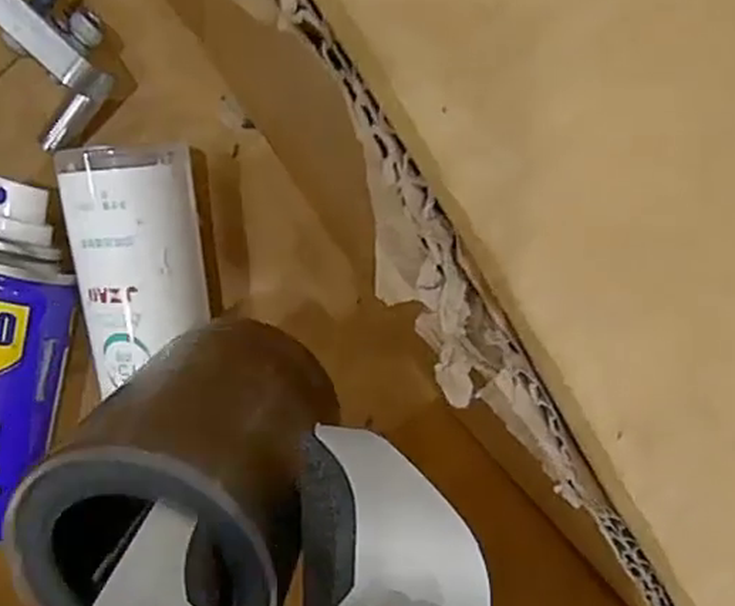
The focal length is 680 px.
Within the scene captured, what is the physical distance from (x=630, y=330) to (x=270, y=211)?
0.165 metres

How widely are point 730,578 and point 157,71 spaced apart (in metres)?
0.207

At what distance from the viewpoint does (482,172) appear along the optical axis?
88mm

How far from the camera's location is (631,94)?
89 mm

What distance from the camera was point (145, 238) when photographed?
0.653 feet

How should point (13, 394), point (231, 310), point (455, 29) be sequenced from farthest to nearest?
point (231, 310) → point (13, 394) → point (455, 29)

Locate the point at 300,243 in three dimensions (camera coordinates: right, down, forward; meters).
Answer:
(-0.025, -0.019, 0.246)

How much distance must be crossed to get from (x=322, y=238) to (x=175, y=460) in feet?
0.492

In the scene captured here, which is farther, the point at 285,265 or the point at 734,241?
the point at 285,265

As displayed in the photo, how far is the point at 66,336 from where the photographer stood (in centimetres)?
21.0

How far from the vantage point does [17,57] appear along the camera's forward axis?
0.217 meters

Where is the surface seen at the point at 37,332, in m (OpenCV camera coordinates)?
(-0.099, 0.009, 0.201)

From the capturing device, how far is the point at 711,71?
91 millimetres

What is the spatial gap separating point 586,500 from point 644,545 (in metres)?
0.012

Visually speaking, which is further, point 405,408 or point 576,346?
point 405,408

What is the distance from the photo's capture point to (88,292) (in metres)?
0.201

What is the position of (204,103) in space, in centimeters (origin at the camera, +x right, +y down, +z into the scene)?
(-5.3, -6.1, 22.9)

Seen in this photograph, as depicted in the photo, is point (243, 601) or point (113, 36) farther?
point (113, 36)

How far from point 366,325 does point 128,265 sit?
0.089m

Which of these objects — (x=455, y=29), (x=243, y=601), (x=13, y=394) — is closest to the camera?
(x=455, y=29)

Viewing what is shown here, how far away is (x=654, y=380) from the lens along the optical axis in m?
0.098

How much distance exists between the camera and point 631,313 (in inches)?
3.75
